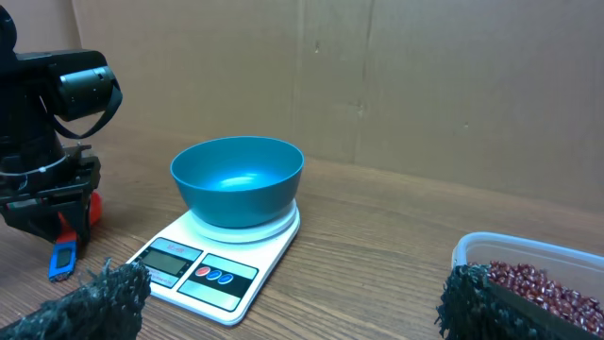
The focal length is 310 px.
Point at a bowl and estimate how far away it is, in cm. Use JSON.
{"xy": [236, 173], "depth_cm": 47.3}
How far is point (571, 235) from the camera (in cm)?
44.0
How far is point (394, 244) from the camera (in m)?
0.413
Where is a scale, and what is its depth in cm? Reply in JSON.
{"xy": [210, 263], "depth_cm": 34.1}
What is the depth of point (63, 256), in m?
0.354
